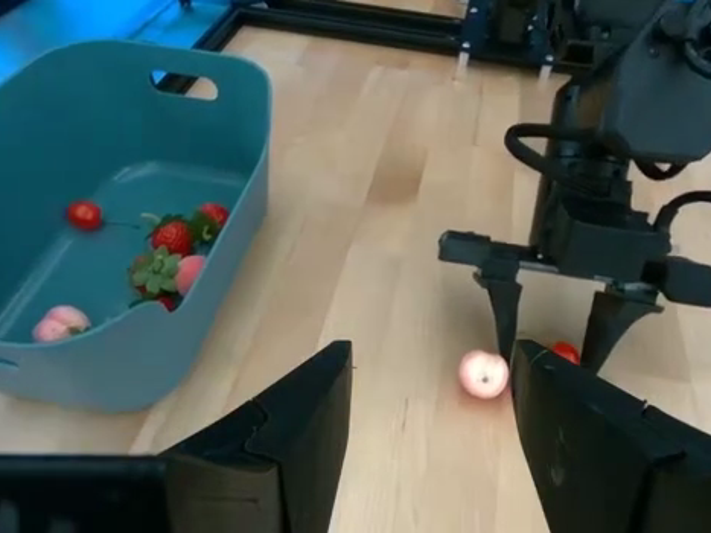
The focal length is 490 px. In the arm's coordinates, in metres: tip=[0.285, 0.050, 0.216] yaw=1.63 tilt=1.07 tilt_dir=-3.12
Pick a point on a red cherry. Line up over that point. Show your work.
Red cherry: at (86, 217)
Going straight down, the gripper lands: below the image
Gap right in the image ~ -0.254 m
Gap up in the image ~ 0.252 m
Image right, in the arm's axes = (cos(yaw), sin(yaw)) = (cos(1.63), sin(1.63)) = (-0.059, 0.998)
Image up, in the arm's axes = (-sin(yaw), cos(yaw)) = (-0.998, -0.059)
Move = gap right * image right + gap up * image up = -0.254 * (-0.059, 0.998) + 0.252 * (-0.998, -0.059) = (-0.237, -0.268) m
Goal = tip + move = (0.285, 0.050) + (-0.237, -0.268) = (0.048, -0.218) m
Length of the move = sqrt((-0.237)**2 + (-0.268)**2) = 0.358 m
Lined up to begin with (within 0.02 m)? 0.358 >= 0.02, so no
